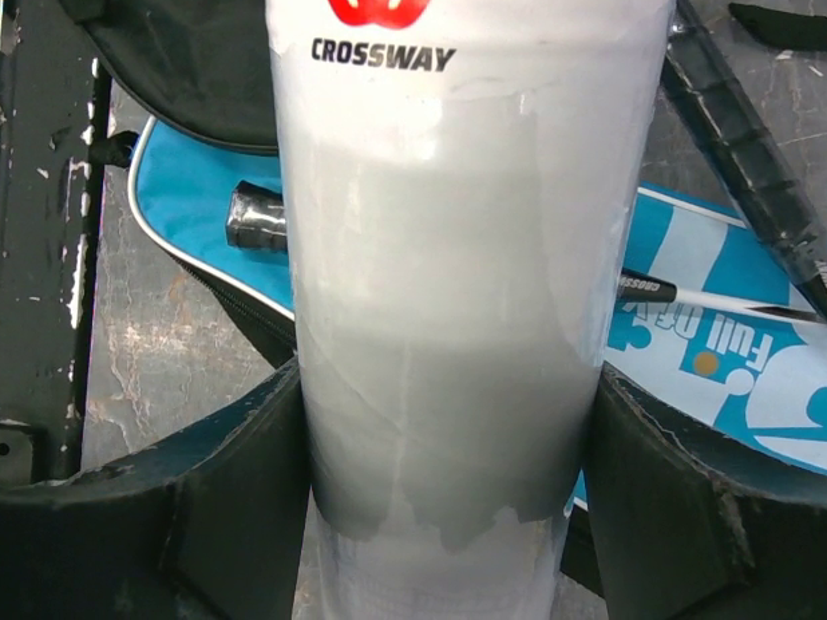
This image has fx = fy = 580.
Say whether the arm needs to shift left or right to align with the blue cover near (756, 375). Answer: right
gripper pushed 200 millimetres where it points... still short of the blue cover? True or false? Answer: False.
